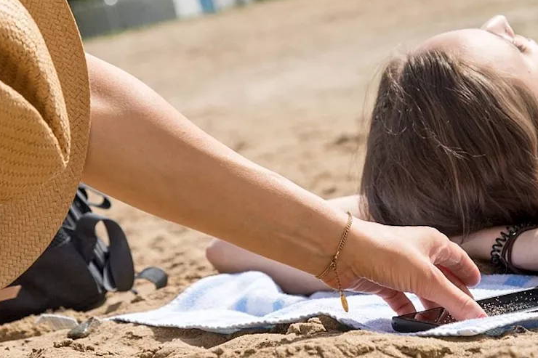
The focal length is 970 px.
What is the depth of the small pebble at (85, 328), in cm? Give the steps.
Edge pixels: (70, 338), (98, 319)
Physical size ≈ 9.8 cm
Size in pixels = √((98 − 70)² + (338 − 319)²) = 34 px
Depth = focal length × physical size / size in pixels = 970 × 9.8 / 34 = 279.6 cm
